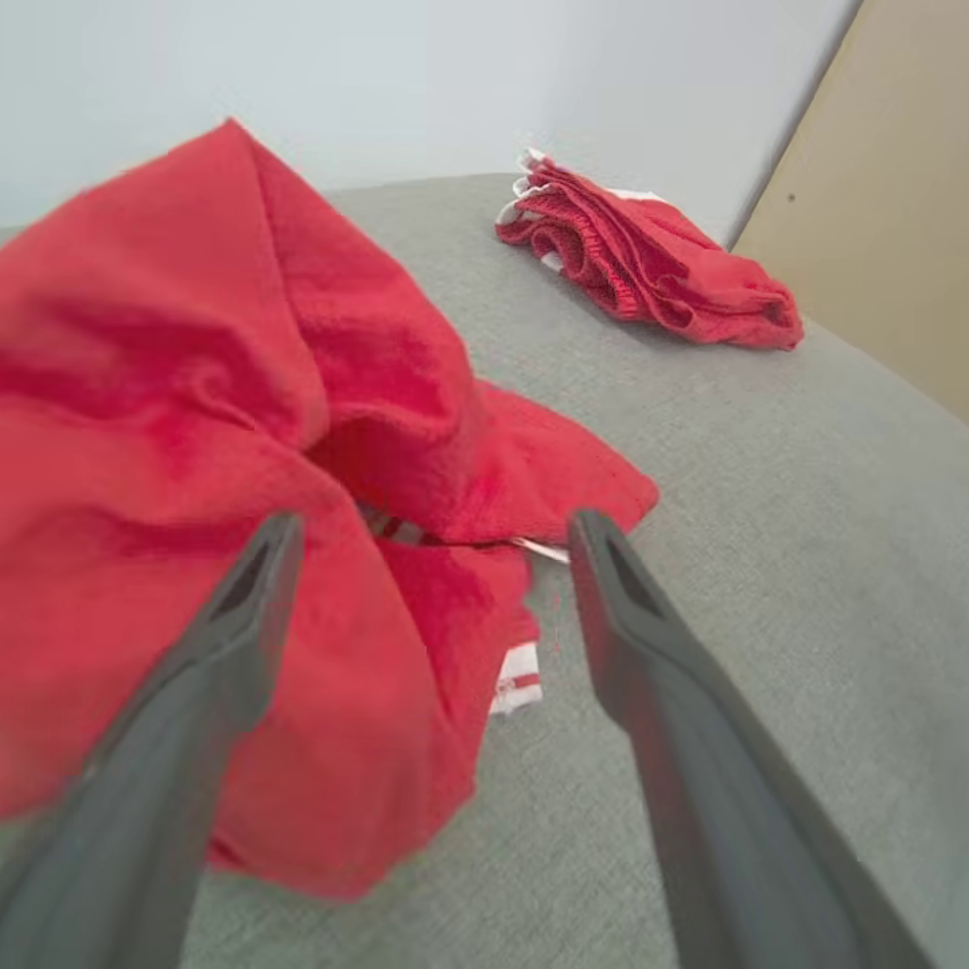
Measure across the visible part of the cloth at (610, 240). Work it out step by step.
True size ≈ 18.4 cm
Opposite edges: (520, 179), (770, 348)
Size in the image = √((770 − 520)² + (348 − 179)²) = 302 px
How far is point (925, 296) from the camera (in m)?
1.070
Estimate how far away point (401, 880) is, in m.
0.156
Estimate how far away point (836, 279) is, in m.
1.153
